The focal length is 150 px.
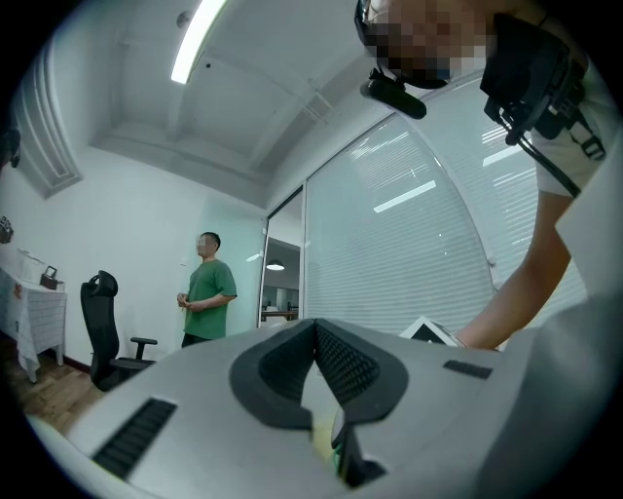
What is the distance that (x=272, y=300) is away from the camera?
6.221 feet

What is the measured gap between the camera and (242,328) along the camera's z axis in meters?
1.461

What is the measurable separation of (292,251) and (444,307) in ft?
7.596

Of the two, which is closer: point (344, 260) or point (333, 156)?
point (344, 260)

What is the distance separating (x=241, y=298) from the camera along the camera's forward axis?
1.570 metres

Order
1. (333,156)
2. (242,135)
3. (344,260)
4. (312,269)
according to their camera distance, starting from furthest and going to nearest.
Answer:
(242,135) → (333,156) → (312,269) → (344,260)

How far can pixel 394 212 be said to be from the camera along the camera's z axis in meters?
0.701

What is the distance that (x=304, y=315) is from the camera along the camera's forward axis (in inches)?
38.67

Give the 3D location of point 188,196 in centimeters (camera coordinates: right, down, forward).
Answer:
(-150.8, -62.7, 141.3)

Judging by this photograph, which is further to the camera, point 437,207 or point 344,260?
point 344,260

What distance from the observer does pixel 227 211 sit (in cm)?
171.7

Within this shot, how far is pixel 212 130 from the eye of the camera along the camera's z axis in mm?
1621

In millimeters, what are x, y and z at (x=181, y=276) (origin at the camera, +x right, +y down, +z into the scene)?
(-1359, 295, 1209)

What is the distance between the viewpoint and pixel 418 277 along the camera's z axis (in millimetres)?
550

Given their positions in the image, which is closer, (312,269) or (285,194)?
(312,269)

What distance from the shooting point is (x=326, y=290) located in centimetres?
91.3

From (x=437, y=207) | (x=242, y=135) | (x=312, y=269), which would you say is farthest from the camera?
(x=242, y=135)

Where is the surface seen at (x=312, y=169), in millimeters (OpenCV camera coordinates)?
(4, -813, 1402)

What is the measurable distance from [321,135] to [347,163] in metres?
0.818

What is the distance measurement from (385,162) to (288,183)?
1.324 m

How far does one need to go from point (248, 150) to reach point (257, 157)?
0.251 meters

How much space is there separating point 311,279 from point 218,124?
2547 mm

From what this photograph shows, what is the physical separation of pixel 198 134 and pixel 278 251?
2.393 meters
